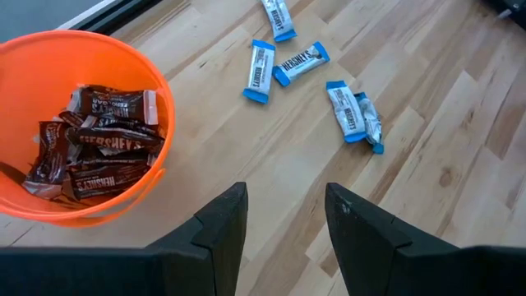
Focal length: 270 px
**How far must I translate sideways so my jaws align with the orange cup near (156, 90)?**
left by 10.7 cm

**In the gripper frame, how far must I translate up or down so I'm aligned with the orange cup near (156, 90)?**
up by 2.4 cm

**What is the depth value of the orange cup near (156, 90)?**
23.7 cm

